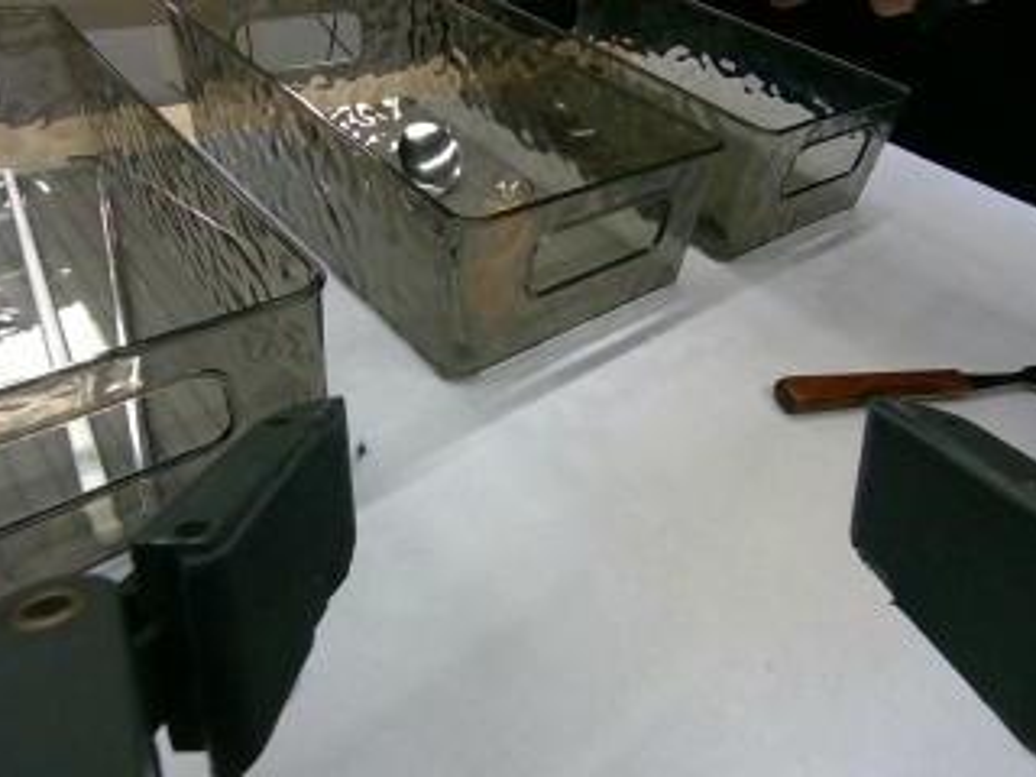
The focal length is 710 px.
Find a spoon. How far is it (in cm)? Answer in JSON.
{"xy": [428, 147], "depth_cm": 39.3}
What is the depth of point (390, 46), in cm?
46.3
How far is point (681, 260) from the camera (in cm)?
35.8
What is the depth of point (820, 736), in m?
0.204
